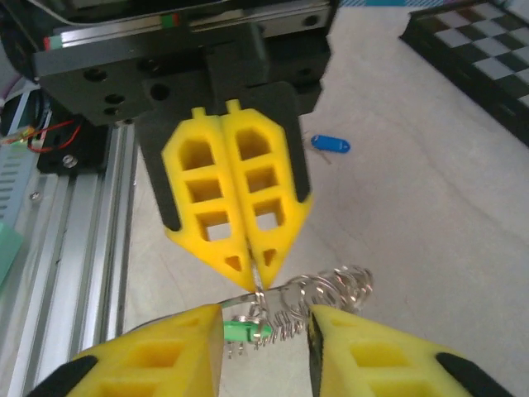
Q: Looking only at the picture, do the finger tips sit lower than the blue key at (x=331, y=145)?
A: Yes.
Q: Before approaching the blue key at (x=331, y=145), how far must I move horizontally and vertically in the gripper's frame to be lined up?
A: Go 3.2 in right and 1.7 in down.
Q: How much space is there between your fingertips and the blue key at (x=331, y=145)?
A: The gap is 13.0 in.
